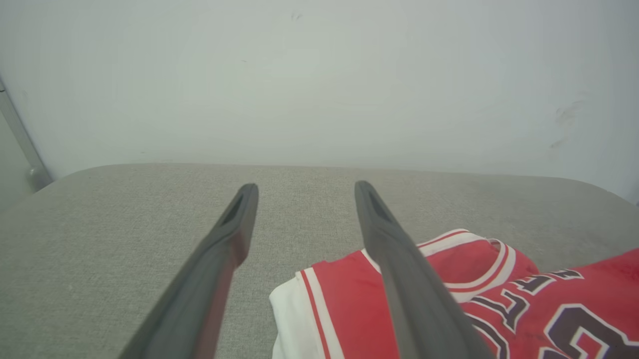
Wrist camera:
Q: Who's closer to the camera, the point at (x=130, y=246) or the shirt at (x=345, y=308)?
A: The shirt at (x=345, y=308), by the look of it.
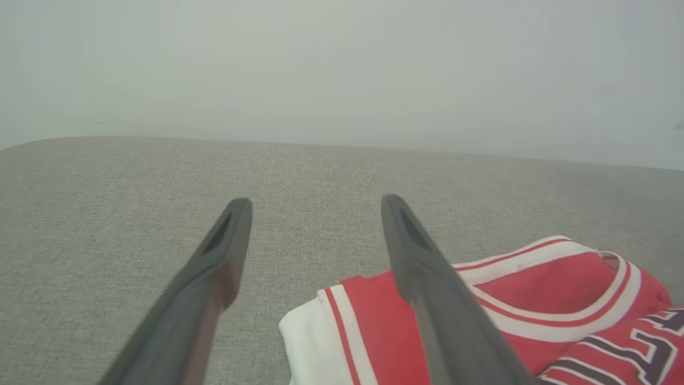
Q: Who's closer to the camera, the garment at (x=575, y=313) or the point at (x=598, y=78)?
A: The garment at (x=575, y=313), by the look of it.
